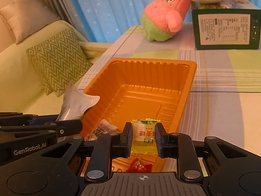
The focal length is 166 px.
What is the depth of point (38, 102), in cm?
108.8
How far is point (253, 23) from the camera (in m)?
0.365
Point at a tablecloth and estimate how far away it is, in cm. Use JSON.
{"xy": [243, 111], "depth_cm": 28.3}
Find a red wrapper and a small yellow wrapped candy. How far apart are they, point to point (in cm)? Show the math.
Red wrapper: pixel (140, 165), depth ≈ 24.2 cm
Small yellow wrapped candy: pixel (144, 139), depth ≈ 13.1 cm
Offset in the image plane ≈ 8.2 cm
Depth offset = 24.2 − 13.1 = 11.1 cm
Distance = √(offset in the image plane² + depth offset²) = √(8.2² + 11.1²) = 13.8 cm
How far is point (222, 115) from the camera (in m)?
0.290
